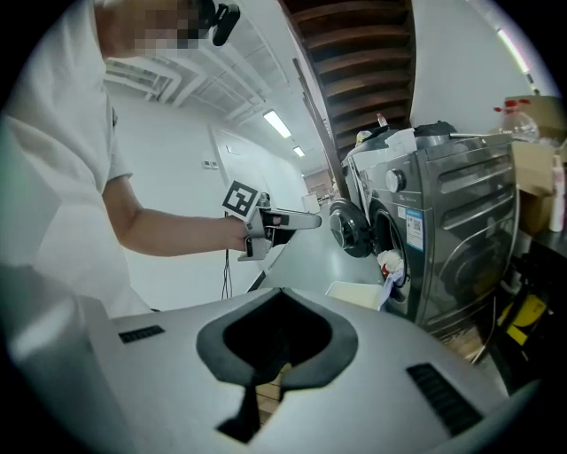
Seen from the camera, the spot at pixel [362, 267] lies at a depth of 120.4 centimetres.
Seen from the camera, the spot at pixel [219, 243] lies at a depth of 25.5 centimetres.
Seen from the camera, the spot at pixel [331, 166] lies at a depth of 196.8 centimetres.
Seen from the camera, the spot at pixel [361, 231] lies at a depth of 80.4 centimetres.
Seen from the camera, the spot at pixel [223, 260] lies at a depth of 119.0 centimetres.
